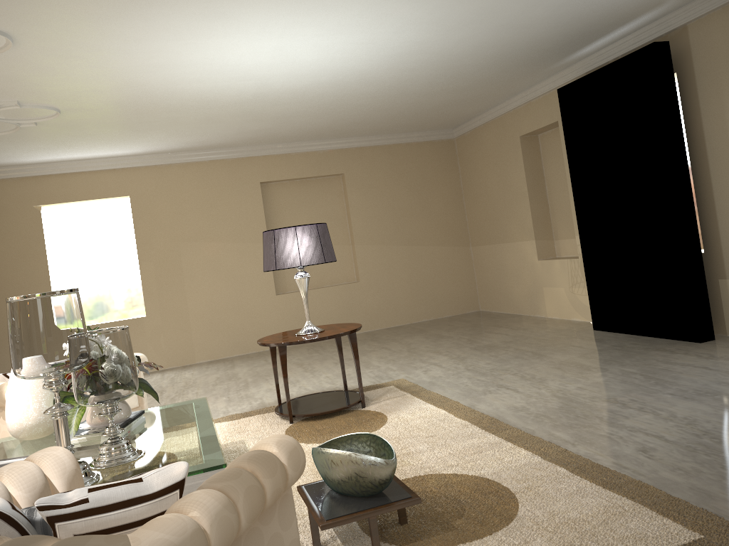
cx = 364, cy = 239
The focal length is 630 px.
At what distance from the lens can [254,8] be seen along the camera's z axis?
3423 millimetres

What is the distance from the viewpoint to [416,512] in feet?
7.49

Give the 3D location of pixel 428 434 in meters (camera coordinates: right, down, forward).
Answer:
(0.32, 0.99, 3.19)

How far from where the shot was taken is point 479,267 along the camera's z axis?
313 inches

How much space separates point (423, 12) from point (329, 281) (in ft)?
14.3

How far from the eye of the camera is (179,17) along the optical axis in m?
3.40

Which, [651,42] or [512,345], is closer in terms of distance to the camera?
[651,42]

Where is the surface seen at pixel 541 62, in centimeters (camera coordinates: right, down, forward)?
(153, -152, 544)

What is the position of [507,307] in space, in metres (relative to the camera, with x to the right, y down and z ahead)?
(1.69, 0.80, 7.42)

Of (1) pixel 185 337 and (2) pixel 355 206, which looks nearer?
(1) pixel 185 337

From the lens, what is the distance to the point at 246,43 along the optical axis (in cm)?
395

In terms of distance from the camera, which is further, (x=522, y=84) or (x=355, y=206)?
(x=355, y=206)

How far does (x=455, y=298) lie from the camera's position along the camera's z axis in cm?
800

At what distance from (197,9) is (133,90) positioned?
148 centimetres

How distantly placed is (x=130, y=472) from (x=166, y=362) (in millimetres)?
1408

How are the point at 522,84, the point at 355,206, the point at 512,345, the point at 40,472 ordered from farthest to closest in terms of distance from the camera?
the point at 355,206 > the point at 522,84 > the point at 512,345 > the point at 40,472

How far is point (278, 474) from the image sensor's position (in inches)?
56.6

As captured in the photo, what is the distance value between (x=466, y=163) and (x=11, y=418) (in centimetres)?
605

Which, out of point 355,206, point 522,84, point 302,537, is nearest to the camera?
point 302,537

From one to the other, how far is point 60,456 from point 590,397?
2.72 meters

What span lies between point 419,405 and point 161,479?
265cm

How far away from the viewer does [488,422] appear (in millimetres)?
3230

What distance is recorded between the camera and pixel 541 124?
20.7ft
